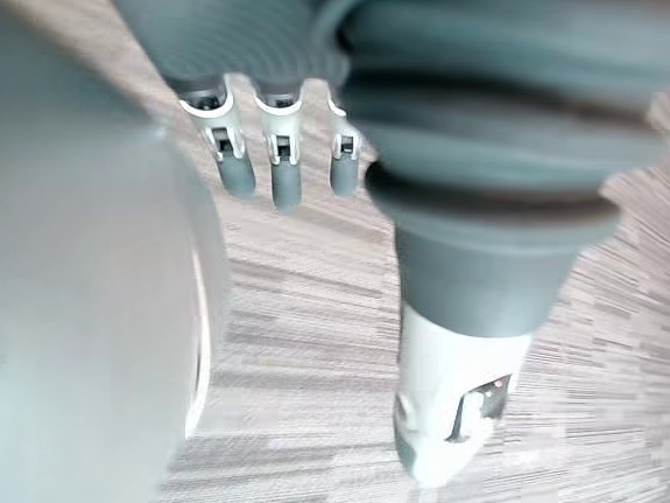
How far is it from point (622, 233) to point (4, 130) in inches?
63.40

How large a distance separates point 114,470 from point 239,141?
0.13 m

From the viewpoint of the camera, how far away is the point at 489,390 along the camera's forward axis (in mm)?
65

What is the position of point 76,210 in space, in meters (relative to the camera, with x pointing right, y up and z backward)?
(-0.084, 0.013, -0.117)

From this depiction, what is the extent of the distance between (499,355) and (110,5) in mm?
645

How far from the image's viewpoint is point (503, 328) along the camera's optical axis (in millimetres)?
60

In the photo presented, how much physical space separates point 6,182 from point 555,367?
112.7cm

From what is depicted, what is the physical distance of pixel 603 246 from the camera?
115.8 cm

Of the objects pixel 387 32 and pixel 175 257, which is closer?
pixel 387 32

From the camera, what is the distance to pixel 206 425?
47.8cm

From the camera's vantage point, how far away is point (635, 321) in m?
1.23

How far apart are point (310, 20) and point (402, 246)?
0.04 m

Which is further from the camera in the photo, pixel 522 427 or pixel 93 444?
pixel 522 427

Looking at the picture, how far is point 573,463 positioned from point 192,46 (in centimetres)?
125.2

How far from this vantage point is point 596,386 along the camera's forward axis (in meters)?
1.03

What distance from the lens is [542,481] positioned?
0.84 m

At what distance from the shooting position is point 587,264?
109.0 cm

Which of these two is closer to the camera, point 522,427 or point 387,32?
point 387,32

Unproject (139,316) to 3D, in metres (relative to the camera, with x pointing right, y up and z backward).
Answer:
(-0.074, -0.025, -0.134)

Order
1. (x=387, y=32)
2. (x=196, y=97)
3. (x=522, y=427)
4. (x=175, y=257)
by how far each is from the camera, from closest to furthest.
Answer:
(x=387, y=32), (x=196, y=97), (x=175, y=257), (x=522, y=427)

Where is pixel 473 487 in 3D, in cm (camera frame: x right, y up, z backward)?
(29.7, -50.5, -72.2)

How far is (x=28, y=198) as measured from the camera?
104 mm

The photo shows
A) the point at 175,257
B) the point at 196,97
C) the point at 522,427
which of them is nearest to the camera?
the point at 196,97
